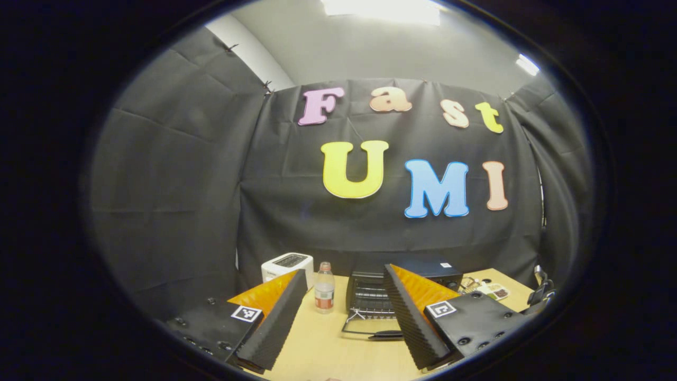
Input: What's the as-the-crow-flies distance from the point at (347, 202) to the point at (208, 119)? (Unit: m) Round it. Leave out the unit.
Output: 0.96
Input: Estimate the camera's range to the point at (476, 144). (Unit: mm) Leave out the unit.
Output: 745
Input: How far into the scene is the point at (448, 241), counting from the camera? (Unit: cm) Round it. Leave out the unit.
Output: 70
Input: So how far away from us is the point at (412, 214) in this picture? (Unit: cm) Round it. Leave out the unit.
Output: 77
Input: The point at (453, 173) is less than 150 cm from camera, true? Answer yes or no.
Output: yes
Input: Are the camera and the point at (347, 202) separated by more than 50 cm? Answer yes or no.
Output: yes
